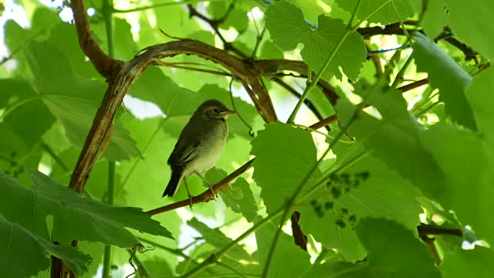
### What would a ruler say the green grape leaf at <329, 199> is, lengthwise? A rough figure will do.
approx. 0.17 m

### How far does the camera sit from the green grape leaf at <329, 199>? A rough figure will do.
approx. 0.92 m

